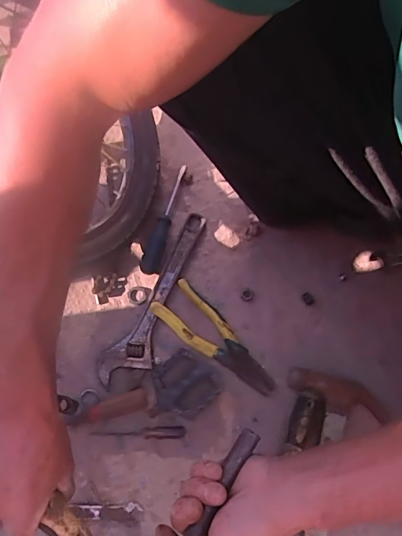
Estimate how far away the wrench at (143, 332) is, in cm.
60.1
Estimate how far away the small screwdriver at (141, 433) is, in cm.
56.3
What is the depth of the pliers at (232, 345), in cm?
57.3
